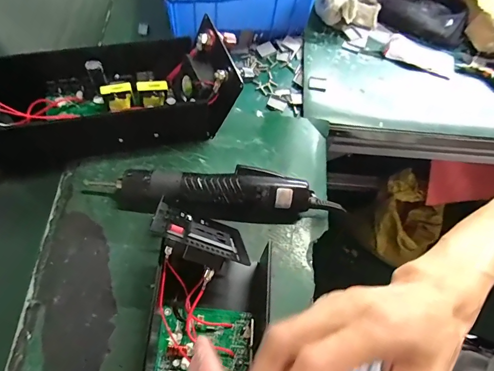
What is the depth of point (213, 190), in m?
0.35
